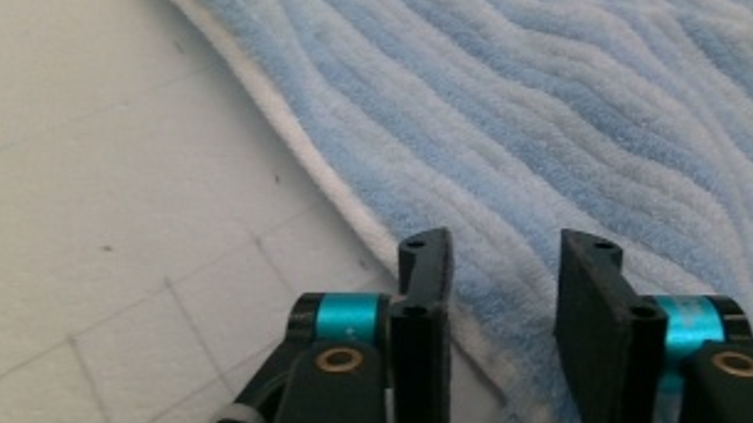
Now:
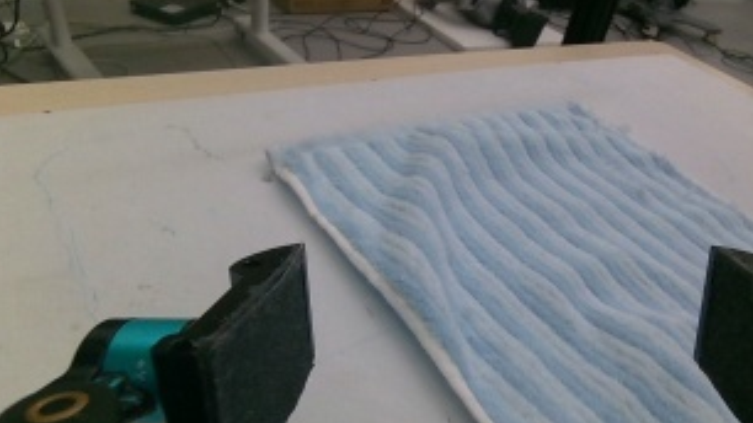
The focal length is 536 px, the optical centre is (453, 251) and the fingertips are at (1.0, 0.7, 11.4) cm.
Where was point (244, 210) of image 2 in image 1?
out of view
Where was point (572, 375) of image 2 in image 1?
[476, 99]
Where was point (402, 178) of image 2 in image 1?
out of view
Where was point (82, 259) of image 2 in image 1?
out of view
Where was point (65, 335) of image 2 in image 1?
out of view
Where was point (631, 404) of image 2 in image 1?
[562, 120]
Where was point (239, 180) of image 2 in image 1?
out of view
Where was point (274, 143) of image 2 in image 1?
out of view
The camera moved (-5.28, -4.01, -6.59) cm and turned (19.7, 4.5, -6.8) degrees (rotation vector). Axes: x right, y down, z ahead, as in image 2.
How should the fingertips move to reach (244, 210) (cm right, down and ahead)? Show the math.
In image 1: out of view, so can't triangulate
Depth ≈ 25.3 cm
Right of the camera = (x − centre x) × depth / focal length = (244 − 453) × 25.3 / 536 = -9.9 cm
Down from the camera = (y − centre y) × depth / focal length = (210 − 251) × 25.3 / 536 = -1.9 cm
From the fingertips = (right, down, depth) − fingertips = (-9.9, -1.9, 25.3) − (1.0, 0.7, 11.4) = (-10.9, -2.6, 13.9) cm
Would closing now pinch that exact spot? no
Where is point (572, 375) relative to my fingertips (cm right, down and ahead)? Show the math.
In image 1: (476, 99)
Lens distortion: small
With the camera's turn undone = (476, 99) rotated by (-19.7, -4.5, 6.8) degrees = (440, 288)
Disparity in x = 440 − 572 = -132 px
Pixels from centre = 440 − 453 = -13 px
Depth = (focal length × move right − pixels from centre × move ahead) / disparity = (536 × (-5.28) − (-13) × (-6.59)) / (-132) = (-2830.08 − 85.67) / (-132) = -2915.75 / (-132) = 22.1 cm
Right of the camera = (x − centre x) × depth / focal length = (572 − 453) × 22.1 / 536 = 4.9 cm
Down from the camera = (y − centre y) × depth / focal length = (375 − 251) × 22.1 / 536 = 5.1 cm
From the fingertips = (right, down, depth) − fingertips = (4.9, 5.1, 22.1) − (1.0, 0.7, 11.4) = (3.9, 4.4, 10.7) cm
Would closing now pinch that exact spot? no
